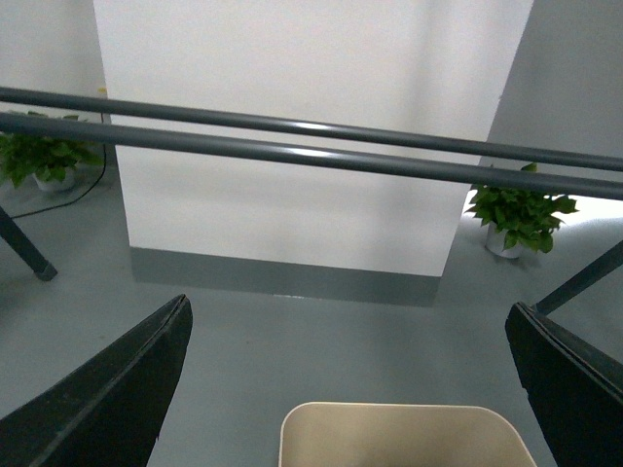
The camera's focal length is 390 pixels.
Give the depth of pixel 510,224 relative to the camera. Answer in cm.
Roughly 144.1 cm from the viewpoint.
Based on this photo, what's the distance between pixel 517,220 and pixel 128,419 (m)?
About 1.584 m apart.
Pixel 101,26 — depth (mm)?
Maybe 770 mm.
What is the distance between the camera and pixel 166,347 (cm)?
Around 8.4 cm.
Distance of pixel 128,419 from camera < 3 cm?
Nope.
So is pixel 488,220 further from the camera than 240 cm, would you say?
Nope.
